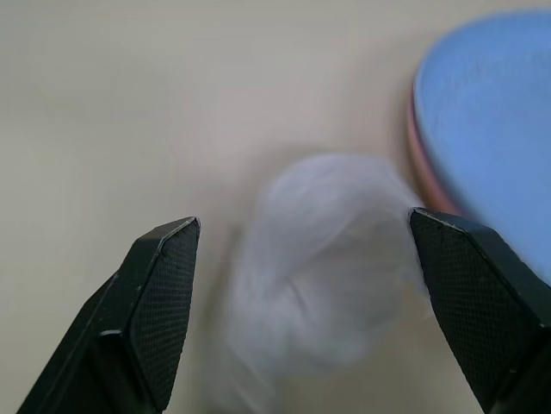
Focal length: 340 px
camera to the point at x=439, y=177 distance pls 13.6 cm
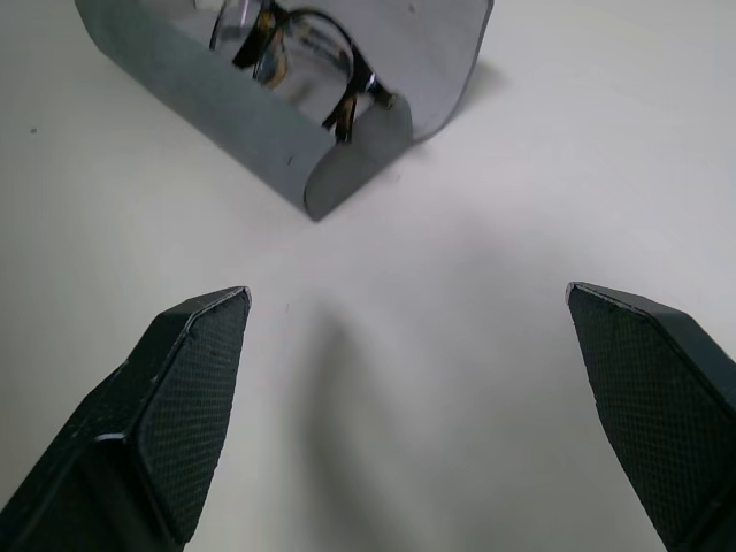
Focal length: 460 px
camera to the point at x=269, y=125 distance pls 15.3 cm
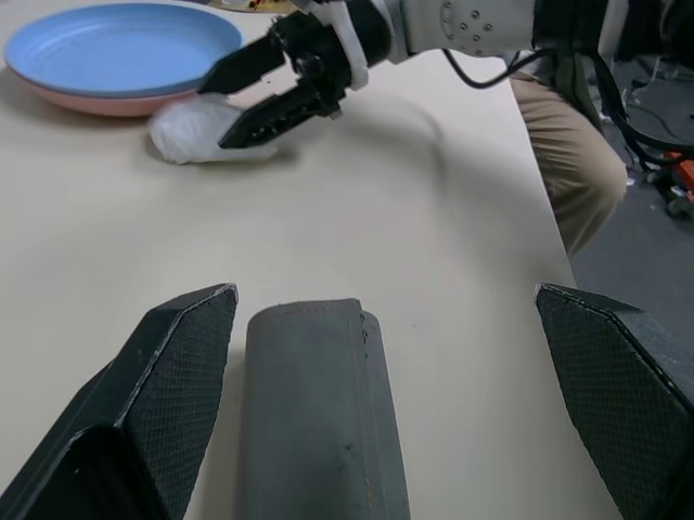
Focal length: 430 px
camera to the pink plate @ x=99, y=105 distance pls 32.4 cm
